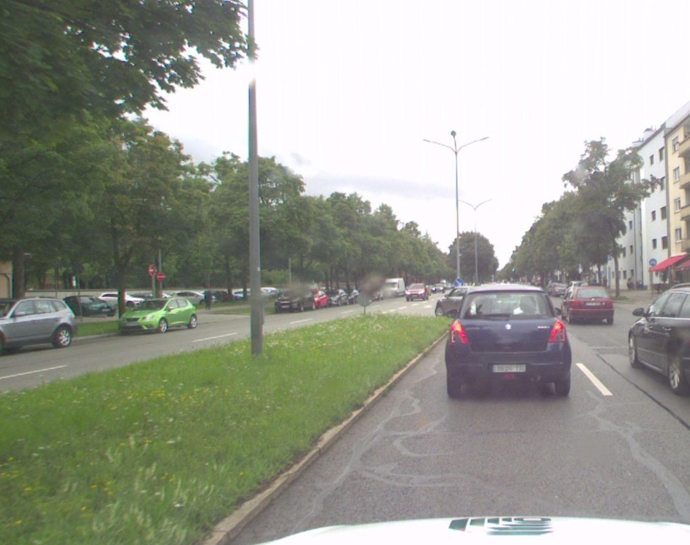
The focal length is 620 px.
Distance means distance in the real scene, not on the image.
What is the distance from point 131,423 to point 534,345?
4.50 m

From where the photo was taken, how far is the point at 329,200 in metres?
64.7

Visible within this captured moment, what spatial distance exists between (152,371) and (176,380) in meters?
1.21

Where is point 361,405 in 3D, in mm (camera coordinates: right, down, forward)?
(249, 1542, 7468)

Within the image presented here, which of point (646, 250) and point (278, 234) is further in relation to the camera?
point (646, 250)

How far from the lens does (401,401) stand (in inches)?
317

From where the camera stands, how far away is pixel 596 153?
4258 centimetres

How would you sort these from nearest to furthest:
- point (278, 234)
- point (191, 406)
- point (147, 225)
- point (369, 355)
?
point (191, 406) < point (369, 355) < point (147, 225) < point (278, 234)

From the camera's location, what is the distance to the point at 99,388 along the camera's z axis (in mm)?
9367

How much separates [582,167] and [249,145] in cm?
3665

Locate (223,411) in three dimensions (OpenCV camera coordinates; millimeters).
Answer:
(-1113, 1362, 6601)

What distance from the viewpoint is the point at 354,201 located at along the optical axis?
7120cm

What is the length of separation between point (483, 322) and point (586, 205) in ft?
130

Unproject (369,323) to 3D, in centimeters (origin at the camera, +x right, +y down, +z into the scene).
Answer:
(90, 161, 2000)

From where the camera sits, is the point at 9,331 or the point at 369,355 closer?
the point at 369,355

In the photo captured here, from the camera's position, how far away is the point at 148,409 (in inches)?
277

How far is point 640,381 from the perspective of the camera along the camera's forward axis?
856cm

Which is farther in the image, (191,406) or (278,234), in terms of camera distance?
(278,234)

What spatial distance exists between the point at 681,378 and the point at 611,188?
38.8 meters

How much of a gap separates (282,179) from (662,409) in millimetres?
40944

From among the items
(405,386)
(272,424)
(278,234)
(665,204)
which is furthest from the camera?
(665,204)

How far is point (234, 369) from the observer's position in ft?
33.2

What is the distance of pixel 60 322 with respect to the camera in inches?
867
